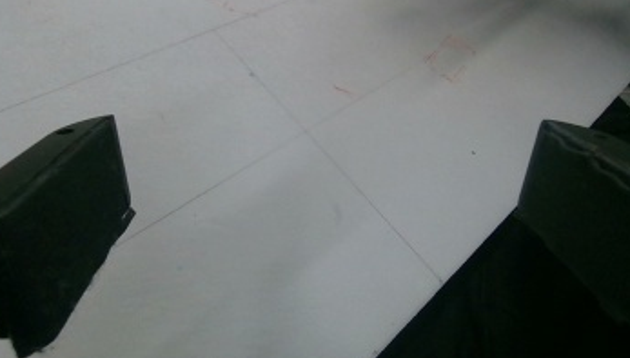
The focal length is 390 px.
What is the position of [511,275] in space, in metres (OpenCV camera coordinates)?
(0.106, 0.052, 0.218)

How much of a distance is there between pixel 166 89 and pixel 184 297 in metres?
0.113

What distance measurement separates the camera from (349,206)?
206mm

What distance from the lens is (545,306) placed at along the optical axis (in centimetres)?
21.1

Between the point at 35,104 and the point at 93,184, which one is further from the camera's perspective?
the point at 35,104

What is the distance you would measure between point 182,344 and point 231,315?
0.072ft

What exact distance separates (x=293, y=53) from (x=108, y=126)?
0.188 meters

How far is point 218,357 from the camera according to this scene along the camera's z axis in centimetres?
15.7

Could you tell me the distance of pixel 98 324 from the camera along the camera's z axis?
15.1cm

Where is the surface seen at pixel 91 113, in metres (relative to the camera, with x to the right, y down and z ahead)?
(-0.114, -0.033, 0.194)

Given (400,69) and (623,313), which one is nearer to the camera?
(623,313)

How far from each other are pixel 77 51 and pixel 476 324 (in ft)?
0.836

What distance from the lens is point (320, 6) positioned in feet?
0.909

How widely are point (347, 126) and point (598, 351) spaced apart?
0.170m

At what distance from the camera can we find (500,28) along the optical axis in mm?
317

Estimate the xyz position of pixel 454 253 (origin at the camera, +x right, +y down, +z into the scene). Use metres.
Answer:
(0.072, 0.039, 0.208)

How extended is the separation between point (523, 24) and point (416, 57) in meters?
0.123

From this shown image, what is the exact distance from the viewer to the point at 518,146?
0.846 ft

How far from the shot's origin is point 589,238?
0.245 ft

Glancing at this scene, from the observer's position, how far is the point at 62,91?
19.6 cm

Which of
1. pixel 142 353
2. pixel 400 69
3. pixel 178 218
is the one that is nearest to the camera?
pixel 142 353

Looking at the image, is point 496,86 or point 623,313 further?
point 496,86

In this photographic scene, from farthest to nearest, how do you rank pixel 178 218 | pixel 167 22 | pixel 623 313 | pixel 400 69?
1. pixel 400 69
2. pixel 167 22
3. pixel 178 218
4. pixel 623 313
